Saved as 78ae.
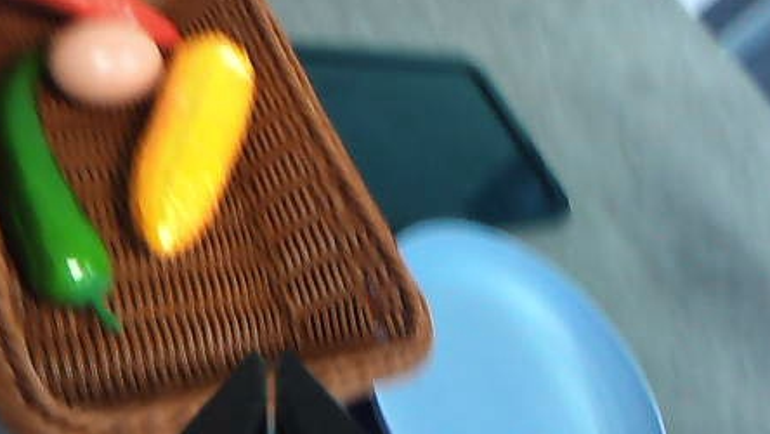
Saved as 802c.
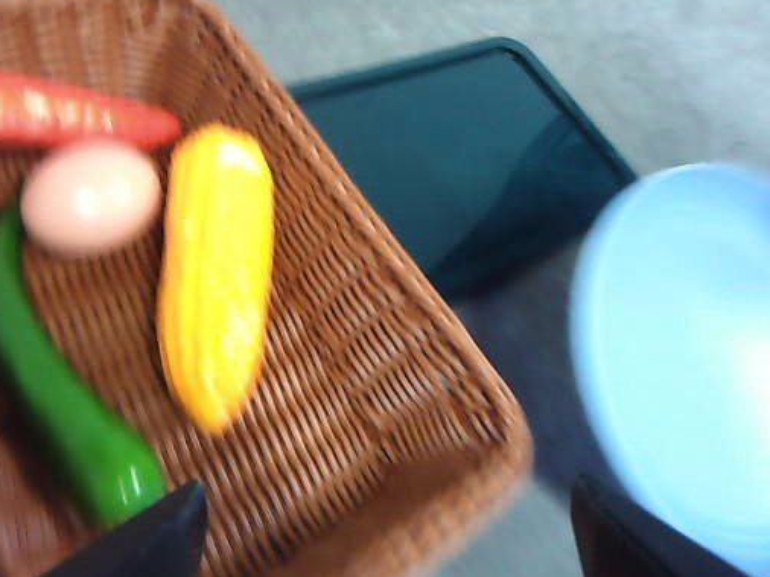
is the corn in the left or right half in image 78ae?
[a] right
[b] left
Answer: [b] left
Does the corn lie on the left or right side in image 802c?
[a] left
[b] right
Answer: [a] left
